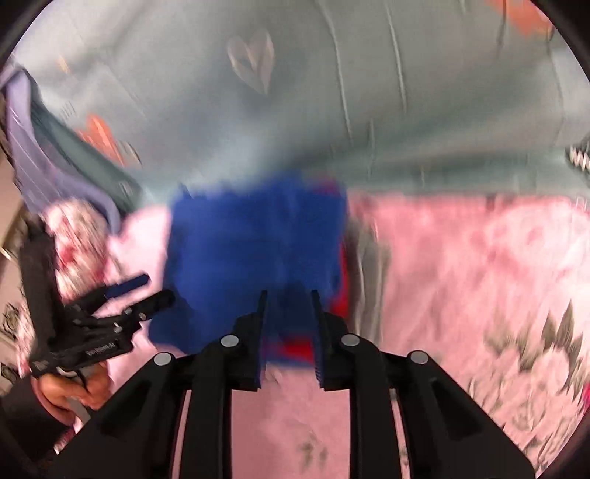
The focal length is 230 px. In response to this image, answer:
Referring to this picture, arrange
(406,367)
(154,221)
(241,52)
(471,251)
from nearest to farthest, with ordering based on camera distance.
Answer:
(406,367) → (241,52) → (471,251) → (154,221)

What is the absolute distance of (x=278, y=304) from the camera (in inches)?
6.71

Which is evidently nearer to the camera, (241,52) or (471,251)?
(241,52)

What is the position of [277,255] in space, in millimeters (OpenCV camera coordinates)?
(-12, 12, 181)

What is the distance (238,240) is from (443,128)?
0.692 ft

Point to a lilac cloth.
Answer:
(26,122)

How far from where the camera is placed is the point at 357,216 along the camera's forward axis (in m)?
0.213

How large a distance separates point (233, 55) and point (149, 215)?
0.365 m

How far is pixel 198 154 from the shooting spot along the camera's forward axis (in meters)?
0.259

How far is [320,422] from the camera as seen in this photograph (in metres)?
0.147

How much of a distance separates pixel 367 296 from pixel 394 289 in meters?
0.025

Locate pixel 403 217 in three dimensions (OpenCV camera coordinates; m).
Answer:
(0.107, -0.022, 0.197)

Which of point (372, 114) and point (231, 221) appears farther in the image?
point (231, 221)

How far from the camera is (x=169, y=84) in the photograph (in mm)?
170

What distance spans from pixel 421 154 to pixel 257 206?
0.159 metres

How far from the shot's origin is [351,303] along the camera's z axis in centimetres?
18.5

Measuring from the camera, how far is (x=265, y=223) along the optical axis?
0.194m

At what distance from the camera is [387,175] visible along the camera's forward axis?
0.203 m
